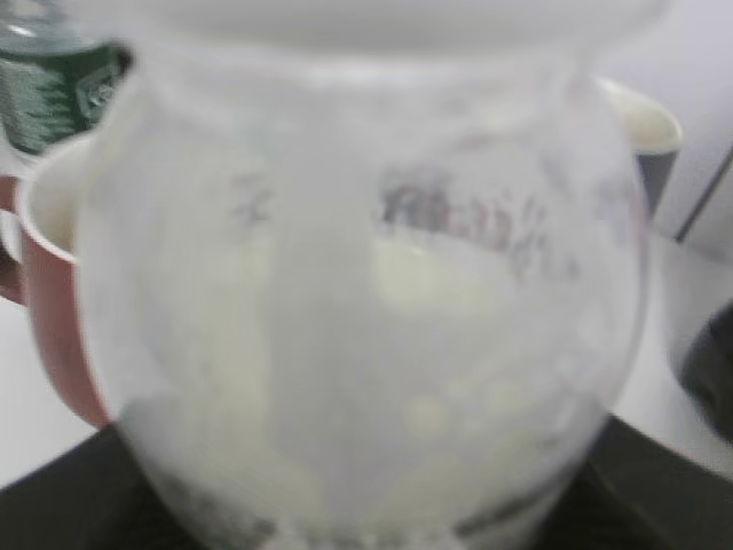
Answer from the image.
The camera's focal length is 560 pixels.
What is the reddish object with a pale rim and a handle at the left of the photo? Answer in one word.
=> Mug
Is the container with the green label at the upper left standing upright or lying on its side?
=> It is standing upright.
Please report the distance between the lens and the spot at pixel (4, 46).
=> 24.1 cm from the camera.
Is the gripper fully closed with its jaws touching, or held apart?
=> held apart
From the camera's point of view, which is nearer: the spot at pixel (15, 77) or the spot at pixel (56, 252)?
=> The spot at pixel (56, 252) is in front.
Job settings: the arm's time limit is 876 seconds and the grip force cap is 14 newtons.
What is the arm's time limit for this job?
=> 876 seconds
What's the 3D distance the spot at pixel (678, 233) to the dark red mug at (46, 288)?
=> That's roughly 34.1 cm.
